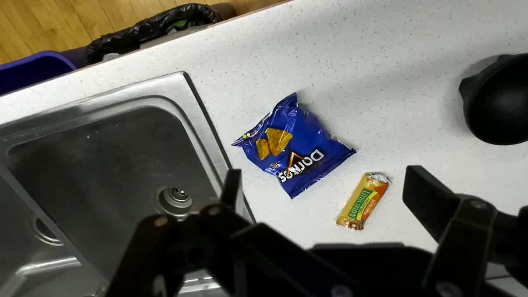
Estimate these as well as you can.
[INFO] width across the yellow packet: 4 centimetres
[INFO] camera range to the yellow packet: 51 centimetres
